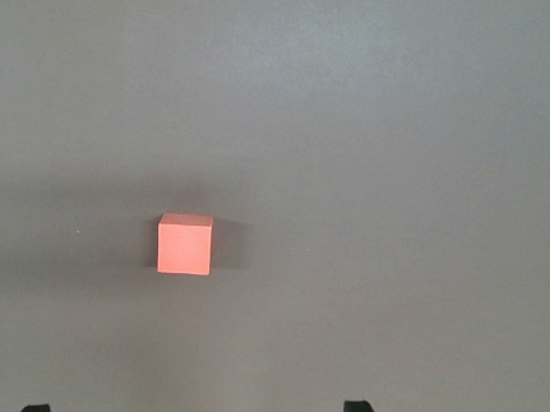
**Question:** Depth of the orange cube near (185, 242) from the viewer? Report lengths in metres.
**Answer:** roughly 0.572 meters

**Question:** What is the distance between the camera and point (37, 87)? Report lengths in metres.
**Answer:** roughly 0.577 meters

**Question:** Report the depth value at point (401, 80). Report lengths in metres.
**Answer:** roughly 0.617 meters

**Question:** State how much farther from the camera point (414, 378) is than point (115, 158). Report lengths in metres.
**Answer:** roughly 0.099 meters

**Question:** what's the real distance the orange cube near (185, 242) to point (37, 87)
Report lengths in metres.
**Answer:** roughly 0.260 meters

